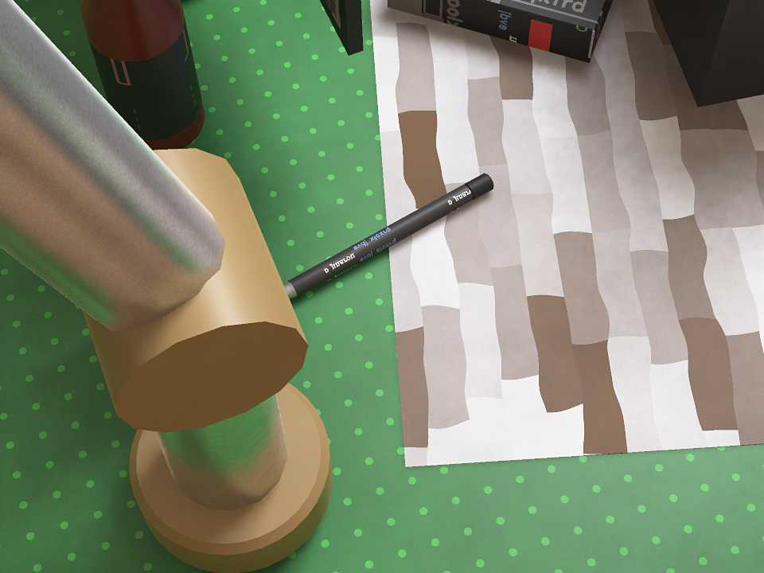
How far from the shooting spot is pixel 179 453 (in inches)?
23.31

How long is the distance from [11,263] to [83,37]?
15.7 cm

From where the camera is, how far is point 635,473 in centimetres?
68.5

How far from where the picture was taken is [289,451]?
65.6 centimetres

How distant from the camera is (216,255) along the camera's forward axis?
1.586ft

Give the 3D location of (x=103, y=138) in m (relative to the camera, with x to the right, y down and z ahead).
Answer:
(-0.082, -0.044, 0.408)

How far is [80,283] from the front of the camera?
441 millimetres

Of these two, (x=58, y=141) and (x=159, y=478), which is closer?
(x=58, y=141)

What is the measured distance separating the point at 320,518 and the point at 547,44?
0.31 meters

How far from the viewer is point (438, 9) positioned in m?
0.82

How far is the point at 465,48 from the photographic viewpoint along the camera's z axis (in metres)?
0.82

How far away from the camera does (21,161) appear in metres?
0.38

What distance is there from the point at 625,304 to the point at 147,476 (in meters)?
0.26

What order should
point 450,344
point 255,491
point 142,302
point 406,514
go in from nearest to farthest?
1. point 142,302
2. point 255,491
3. point 406,514
4. point 450,344

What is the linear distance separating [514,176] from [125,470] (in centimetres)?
26.5

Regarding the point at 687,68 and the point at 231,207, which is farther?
the point at 687,68

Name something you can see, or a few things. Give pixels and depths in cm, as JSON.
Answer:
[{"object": "pen", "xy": [388, 235], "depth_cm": 74.3}]

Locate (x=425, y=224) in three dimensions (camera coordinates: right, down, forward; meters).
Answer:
(0.023, -0.034, 0.750)
